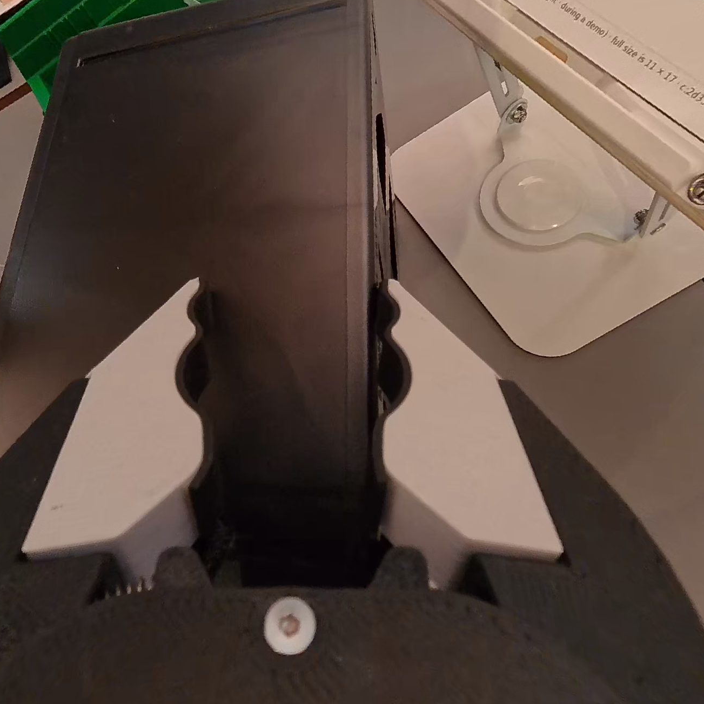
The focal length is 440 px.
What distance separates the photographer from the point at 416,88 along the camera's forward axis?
417 millimetres

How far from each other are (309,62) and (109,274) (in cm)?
11.7

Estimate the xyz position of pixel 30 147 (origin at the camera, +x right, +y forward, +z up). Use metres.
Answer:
(-0.408, 0.484, 0.258)

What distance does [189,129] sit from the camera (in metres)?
0.169

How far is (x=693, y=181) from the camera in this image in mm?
175

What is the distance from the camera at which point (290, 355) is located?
0.137 metres

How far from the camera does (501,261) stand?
1.177 ft

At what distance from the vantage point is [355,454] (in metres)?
0.127

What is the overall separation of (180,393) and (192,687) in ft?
0.166

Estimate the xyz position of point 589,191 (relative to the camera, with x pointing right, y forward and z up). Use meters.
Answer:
(0.179, 0.358, 0.126)

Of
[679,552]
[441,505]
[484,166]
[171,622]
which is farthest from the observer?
[484,166]

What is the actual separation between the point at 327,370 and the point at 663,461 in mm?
279

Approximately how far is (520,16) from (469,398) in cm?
21.3

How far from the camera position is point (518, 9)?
0.209 metres

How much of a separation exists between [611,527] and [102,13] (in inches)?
25.22

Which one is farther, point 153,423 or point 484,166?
point 484,166

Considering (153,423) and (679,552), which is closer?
(153,423)

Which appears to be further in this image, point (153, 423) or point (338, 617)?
point (153, 423)

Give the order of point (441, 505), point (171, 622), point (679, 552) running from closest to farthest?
1. point (171, 622)
2. point (441, 505)
3. point (679, 552)

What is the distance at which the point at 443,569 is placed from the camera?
7.1cm

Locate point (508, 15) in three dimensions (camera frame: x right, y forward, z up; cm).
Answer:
(7.4, 21.2, 16.3)

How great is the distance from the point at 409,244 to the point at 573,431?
0.609 feet

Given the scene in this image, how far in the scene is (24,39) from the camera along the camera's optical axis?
414 millimetres
